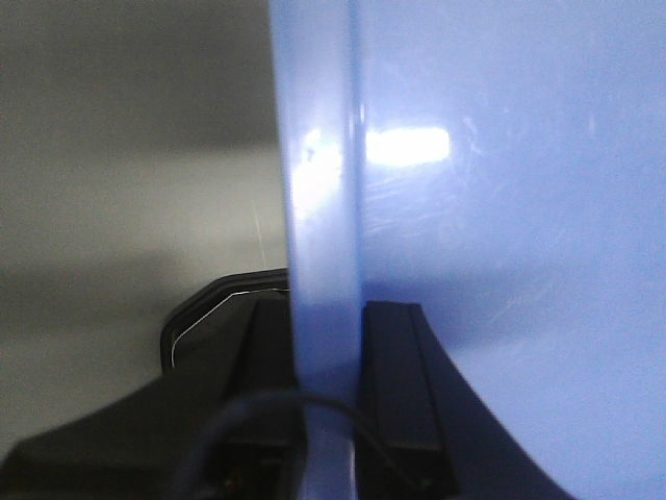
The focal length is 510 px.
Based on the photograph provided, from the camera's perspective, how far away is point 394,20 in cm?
12.2

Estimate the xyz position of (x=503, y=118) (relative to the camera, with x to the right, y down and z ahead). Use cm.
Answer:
(4.5, -2.7, 12.9)

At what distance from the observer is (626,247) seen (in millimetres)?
147

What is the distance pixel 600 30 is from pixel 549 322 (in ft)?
0.259

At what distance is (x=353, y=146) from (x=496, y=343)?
8.8 cm

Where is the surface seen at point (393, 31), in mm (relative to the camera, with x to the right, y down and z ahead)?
(17, -46, 122)

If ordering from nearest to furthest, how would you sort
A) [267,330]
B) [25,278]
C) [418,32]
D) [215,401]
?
[215,401]
[267,330]
[418,32]
[25,278]

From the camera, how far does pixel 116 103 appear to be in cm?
88.2

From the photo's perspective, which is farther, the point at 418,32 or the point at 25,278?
the point at 25,278

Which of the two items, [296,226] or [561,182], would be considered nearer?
[296,226]

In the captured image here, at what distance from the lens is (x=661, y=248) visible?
14.9 centimetres

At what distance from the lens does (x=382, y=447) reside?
0.231 ft

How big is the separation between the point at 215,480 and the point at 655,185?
0.453ft

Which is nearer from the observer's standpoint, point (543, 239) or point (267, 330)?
point (267, 330)

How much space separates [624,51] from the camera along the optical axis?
13.3 cm

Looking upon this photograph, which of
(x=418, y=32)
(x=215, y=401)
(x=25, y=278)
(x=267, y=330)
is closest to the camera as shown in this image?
(x=215, y=401)

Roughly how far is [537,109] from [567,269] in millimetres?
46

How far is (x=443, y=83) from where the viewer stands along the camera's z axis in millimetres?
124

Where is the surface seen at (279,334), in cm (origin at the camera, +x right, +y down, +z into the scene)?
(-0.8, 2.0, 9.7)

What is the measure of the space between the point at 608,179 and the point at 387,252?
0.063 meters

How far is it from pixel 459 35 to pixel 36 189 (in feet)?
2.980

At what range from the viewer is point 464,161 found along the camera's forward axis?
13.0 centimetres

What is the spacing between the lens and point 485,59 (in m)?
0.124
